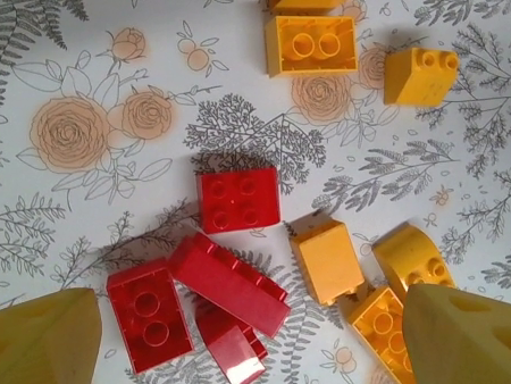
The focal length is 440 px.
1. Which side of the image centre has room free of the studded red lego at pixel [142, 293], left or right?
Right.
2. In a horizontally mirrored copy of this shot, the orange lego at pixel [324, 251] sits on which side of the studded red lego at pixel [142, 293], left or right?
Left.
